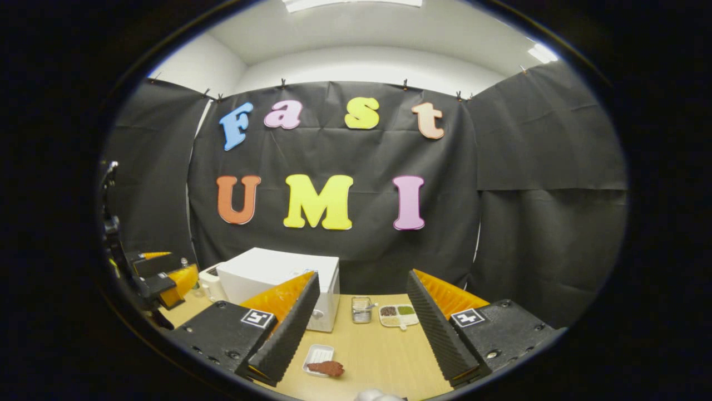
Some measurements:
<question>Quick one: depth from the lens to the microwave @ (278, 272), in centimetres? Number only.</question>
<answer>52.2</answer>
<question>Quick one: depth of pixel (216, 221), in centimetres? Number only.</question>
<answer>84.9</answer>
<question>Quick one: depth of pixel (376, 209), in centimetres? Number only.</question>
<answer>89.9</answer>
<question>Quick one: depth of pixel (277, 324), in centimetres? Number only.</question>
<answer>6.6</answer>
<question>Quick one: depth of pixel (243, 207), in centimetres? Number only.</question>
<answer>86.4</answer>
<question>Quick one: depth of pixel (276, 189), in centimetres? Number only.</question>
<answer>87.6</answer>
